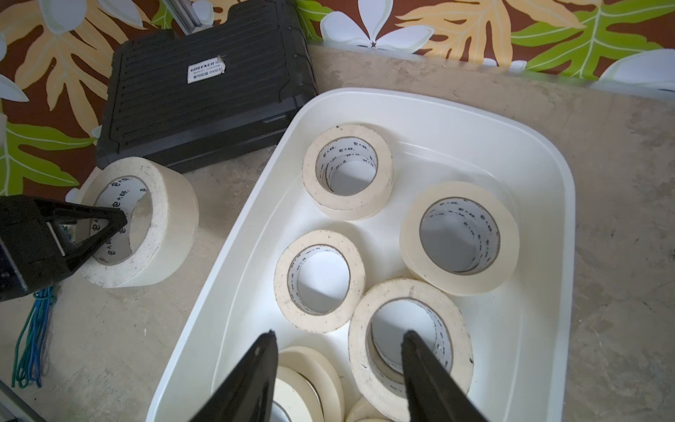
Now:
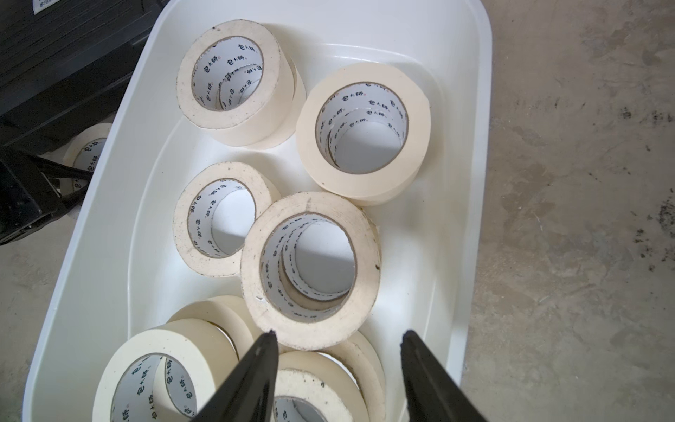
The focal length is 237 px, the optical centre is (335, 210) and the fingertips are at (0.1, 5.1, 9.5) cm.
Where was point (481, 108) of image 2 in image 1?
[568, 246]
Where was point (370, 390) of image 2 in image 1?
out of view
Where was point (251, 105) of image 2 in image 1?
[366, 196]
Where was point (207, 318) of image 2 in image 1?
[298, 369]
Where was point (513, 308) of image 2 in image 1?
[574, 416]
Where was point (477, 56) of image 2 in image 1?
[562, 201]
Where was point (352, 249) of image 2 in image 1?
[448, 338]
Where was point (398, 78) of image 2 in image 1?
[491, 201]
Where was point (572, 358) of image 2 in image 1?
out of view
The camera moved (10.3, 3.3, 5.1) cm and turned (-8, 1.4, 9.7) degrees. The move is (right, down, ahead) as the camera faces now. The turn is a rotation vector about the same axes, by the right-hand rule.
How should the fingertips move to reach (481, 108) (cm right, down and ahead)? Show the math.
In image 1: (568, 246)
Lens distortion: small
With the camera's turn undone = (568, 246) rotated by (8, -1.4, -9.7) degrees = (557, 174)
Disparity in x = 557 - 481 = 76 px
Pixels from centre = 557 - 335 = 222 px
Depth = (focal length * move right - pixels from centre * move ahead) / disparity = (237 * 10.3 - 222 * 5.1) / 76 = (2441.1 - 1132.2) / 76 = 1308.9 / 76 = 17.2 cm
Right of the camera ~ 10.6 cm
Down from the camera ~ -6.9 cm
Offset = (right, down, depth) - fingertips = (10.6, -6.9, 17.2) - (0.1, 5.1, 9.5) = (10.5, -12.0, 7.7) cm
Would closing now pinch that exact spot? no
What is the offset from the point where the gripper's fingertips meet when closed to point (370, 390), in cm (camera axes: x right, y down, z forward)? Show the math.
In image 1: out of view, so can't triangulate
Depth by eye ~ 19.9 cm
Right of the camera ~ 2.9 cm
Down from the camera ~ 14.1 cm
Offset = (right, down, depth) - fingertips = (2.9, 14.1, 19.9) - (0.1, 5.1, 9.5) = (2.8, 9.0, 10.4) cm
Would closing now pinch that exact spot? no
